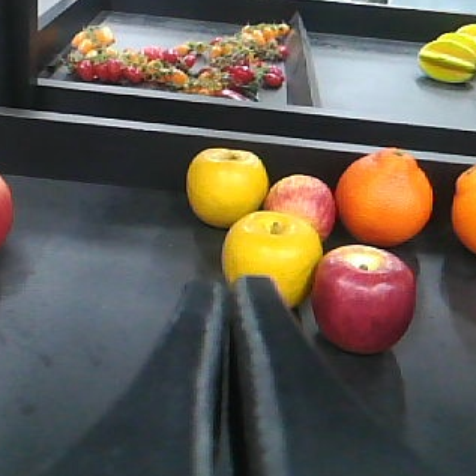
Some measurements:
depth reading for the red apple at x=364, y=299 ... 0.553 m
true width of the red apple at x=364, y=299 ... 0.077 m
